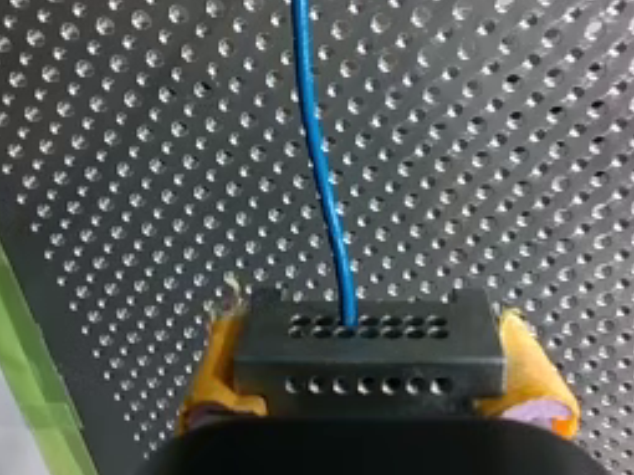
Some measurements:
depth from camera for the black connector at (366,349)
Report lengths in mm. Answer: roughly 115 millimeters
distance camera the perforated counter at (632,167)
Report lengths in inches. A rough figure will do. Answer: roughly 15 inches
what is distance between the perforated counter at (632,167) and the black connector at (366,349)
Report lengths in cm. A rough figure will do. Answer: roughly 32 centimeters
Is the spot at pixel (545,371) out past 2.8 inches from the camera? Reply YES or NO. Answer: YES
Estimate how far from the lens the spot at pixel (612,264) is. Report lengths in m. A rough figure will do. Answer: roughly 0.42 meters
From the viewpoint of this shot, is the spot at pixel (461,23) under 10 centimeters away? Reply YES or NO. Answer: NO
